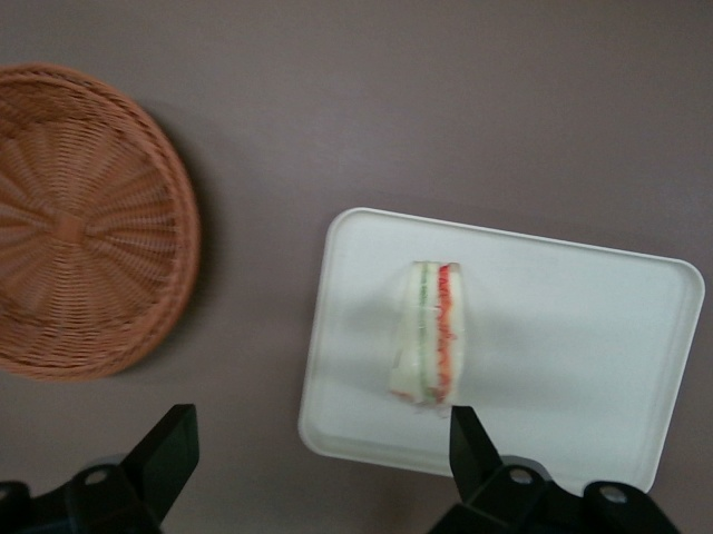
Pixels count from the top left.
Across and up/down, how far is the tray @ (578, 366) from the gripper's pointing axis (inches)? 9.5 inches to the right and 3.6 inches down.
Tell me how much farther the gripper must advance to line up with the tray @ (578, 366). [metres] Roughly 0.271 metres.
